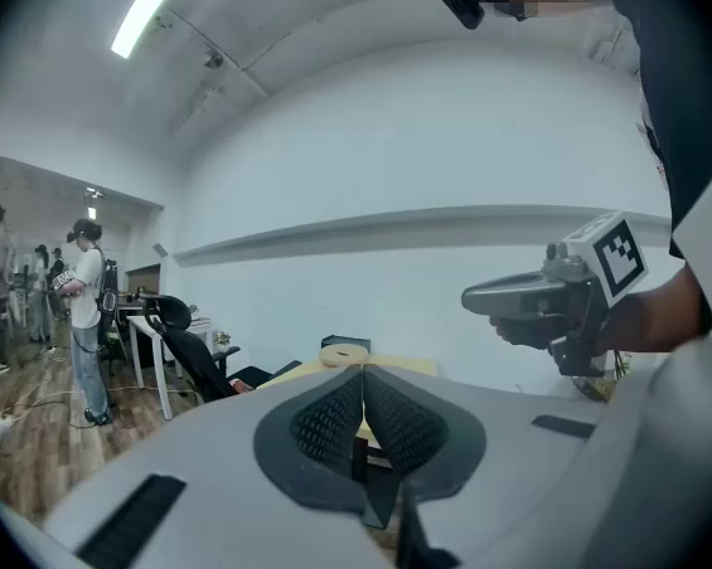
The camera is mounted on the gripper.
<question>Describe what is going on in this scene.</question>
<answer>A hand-held gripper is pointed into a white-walled room with a wooden floor, while a person on the right holds another gripper device with a black-and-white marker on it. In the background on the left, someone in a white T-shirt and jeans stands wearing a headset, with more people farther back.</answer>
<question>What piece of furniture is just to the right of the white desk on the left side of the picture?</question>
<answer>A black office chair</answer>
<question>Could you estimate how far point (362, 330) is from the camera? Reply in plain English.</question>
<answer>1.10 metres from the camera.</answer>
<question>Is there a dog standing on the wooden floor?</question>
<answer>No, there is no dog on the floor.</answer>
